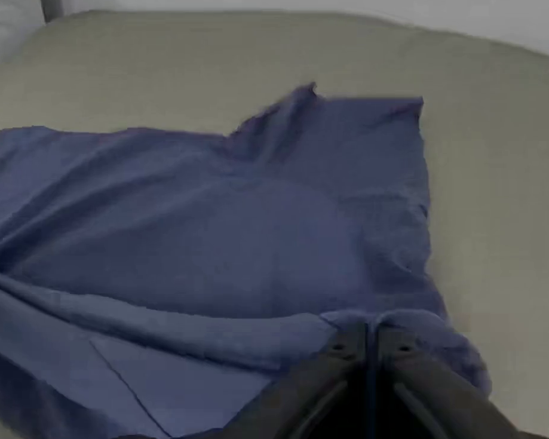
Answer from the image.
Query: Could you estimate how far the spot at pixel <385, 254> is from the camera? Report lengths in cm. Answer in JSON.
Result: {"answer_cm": 22.2}
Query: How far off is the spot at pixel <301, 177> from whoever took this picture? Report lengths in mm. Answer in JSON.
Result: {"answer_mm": 286}
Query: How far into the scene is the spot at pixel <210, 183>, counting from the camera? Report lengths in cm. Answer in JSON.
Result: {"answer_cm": 29.1}
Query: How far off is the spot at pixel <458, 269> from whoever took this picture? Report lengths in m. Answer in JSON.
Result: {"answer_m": 0.221}
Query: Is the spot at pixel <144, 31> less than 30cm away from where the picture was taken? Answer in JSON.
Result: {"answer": false}
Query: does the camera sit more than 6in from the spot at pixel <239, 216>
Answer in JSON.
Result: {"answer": true}
